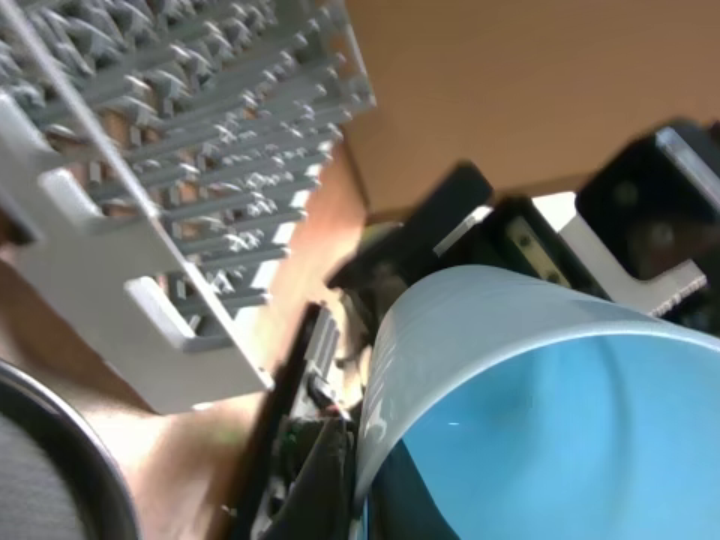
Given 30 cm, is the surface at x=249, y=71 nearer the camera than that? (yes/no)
No
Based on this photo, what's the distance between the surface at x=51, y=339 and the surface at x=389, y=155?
663 mm
